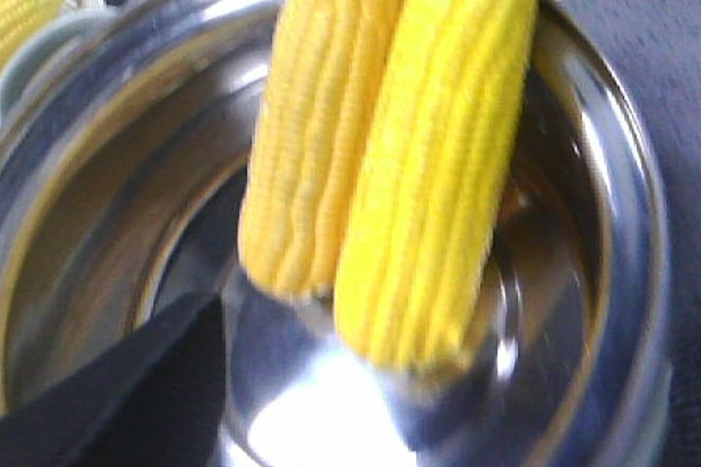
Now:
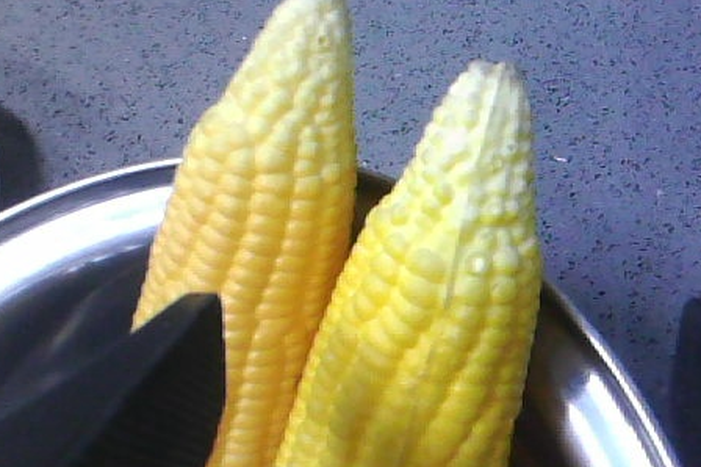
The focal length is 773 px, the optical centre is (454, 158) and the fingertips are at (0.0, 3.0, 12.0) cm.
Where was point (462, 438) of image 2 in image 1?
[493, 65]
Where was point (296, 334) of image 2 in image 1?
[385, 27]
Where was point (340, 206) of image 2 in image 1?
out of view
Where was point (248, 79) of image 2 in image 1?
out of view
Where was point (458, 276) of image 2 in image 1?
out of view
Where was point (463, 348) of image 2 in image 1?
[492, 4]
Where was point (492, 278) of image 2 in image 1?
out of view
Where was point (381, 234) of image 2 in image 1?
out of view
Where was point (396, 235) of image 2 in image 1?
out of view
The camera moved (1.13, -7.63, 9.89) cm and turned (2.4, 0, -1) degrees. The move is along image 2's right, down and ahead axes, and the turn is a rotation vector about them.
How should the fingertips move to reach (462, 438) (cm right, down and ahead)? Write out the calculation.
Match in image 1: (493, 65)
Lens distortion: small
With the camera's turn undone = (493, 65) rotated by (-2.4, 0, 1) degrees = (494, 98)
Parallax in y = 98 - 438 = -340 px
Pixels from centre = 98 - 158 = -60 px
Depth = (focal length × move down - pixels from centre × move ahead) / parallax = (773 × (-7.63) - (-60) × 9.89) / (-340) = (-5897.99 - (-593.4)) / (-340) = -5304.59 / (-340) = 15.6 cm
Right of the camera = (x - centre x) × depth / focal length = (462 - 454) × 15.6 / 773 = 0.2 cm
Down from the camera = (y - centre y) × depth / focal length = (438 - 158) × 15.6 / 773 = 5.7 cm
From the fingertips = (right, down, depth) - fingertips = (0.2, 5.7, 15.6) - (0.0, 3.0, 12.0) = (0.2, 2.7, 3.6) cm
Between the fingers? no
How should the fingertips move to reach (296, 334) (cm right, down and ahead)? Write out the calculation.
Match in image 1: (385, 27)
Lens distortion: small
With the camera's turn undone = (385, 27) rotated by (-2.4, 0, 1) degrees = (387, 59)
Parallax in y = 59 - 334 = -275 px
Pixels from centre = 59 - 158 = -99 px
Depth = (focal length × move down - pixels from centre × move ahead) / parallax = (773 × (-7.63) - (-99) × 9.89) / (-275) = (-5897.99 - (-979.11)) / (-275) = -4918.88 / (-275) = 17.9 cm
Right of the camera = (x - centre x) × depth / focal length = (296 - 454) × 17.9 / 773 = -3.7 cm
Down from the camera = (y - centre y) × depth / focal length = (334 - 158) × 17.9 / 773 = 4.1 cm
From the fingertips = (right, down, depth) - fingertips = (-3.7, 4.1, 17.9) - (0.0, 3.0, 12.0) = (-3.7, 1.1, 5.9) cm
Between the fingers? no
